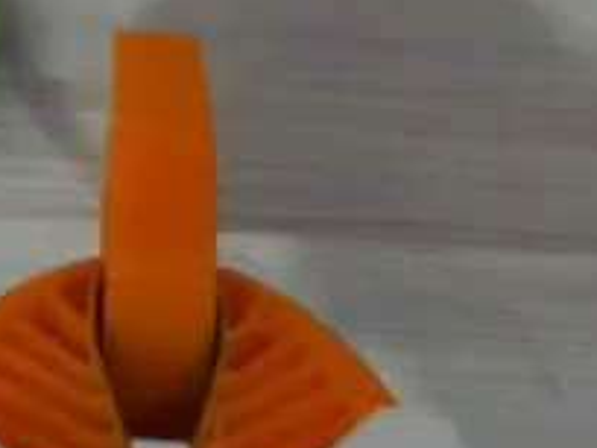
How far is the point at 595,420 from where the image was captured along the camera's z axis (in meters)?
0.36

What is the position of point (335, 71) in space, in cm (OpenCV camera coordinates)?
(0.9, -4.3, 30.6)

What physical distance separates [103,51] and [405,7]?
0.08 metres

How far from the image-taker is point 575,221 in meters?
0.33

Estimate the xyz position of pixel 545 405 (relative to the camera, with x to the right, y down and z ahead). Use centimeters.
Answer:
(7.7, 5.8, 35.6)

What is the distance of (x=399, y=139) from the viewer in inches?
12.43

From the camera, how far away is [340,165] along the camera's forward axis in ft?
1.04

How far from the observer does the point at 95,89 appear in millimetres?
303

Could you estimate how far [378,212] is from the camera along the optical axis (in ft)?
1.07

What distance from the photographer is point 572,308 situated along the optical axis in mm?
342

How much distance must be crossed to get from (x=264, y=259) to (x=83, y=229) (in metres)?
0.06

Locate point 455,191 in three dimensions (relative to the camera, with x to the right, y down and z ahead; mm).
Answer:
(44, -9, 323)

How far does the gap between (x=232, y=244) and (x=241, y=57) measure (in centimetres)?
5.9

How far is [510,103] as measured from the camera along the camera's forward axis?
0.31m

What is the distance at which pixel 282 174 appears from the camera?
318 mm
